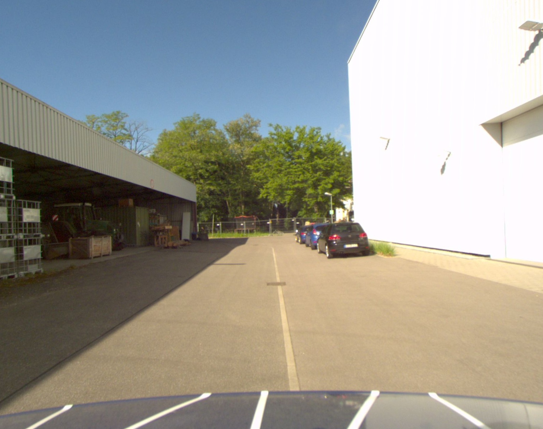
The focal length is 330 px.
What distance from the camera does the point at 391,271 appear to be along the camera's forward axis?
33.1 feet

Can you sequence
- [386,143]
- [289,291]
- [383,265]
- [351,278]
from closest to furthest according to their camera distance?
[289,291] → [351,278] → [383,265] → [386,143]

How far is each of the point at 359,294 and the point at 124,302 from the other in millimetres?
5226

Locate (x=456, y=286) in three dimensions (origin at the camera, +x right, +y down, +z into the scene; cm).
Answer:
(427, 167, 755)

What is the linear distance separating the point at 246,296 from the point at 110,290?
367 cm

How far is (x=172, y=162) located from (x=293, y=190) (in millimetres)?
17504

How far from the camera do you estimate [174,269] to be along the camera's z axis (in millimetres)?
12089

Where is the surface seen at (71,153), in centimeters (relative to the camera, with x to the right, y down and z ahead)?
(-746, -228, 1220)

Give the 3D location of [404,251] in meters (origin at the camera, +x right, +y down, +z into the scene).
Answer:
(6.30, 1.76, 15.60)

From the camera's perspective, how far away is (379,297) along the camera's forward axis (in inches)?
276

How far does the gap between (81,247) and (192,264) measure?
18.2ft

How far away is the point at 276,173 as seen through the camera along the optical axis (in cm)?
4208

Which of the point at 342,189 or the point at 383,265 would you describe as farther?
the point at 342,189

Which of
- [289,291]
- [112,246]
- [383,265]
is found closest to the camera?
[289,291]

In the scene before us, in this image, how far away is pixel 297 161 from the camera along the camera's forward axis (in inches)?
1638

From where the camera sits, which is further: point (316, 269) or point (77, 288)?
point (316, 269)

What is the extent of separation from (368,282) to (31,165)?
18481mm

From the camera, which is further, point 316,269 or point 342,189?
point 342,189

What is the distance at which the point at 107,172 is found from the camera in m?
14.9

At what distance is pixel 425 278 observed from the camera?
28.5 ft

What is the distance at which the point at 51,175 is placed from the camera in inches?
808

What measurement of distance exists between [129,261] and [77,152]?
519cm

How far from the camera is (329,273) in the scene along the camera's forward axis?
10.6 metres
